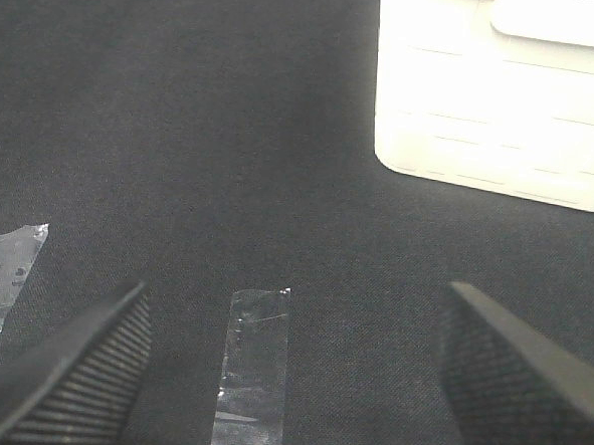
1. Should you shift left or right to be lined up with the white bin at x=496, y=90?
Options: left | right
right
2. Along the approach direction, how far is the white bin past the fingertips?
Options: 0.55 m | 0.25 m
0.25 m
